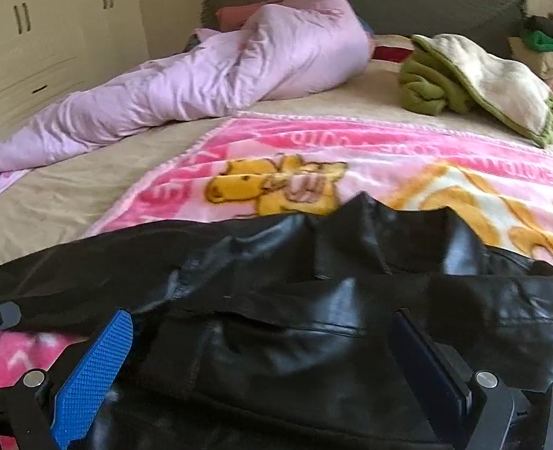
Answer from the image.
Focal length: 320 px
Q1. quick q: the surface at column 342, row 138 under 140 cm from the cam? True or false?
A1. True

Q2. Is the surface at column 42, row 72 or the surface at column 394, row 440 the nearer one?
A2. The surface at column 394, row 440

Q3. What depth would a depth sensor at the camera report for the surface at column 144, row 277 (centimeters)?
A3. 30.3 cm

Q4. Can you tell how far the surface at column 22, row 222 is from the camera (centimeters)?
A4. 48.9 cm

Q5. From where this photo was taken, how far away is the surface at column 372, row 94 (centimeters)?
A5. 91.8 cm

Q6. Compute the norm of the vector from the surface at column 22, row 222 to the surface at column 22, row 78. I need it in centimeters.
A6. 170.3 cm

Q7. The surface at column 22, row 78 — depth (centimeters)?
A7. 137.5 cm

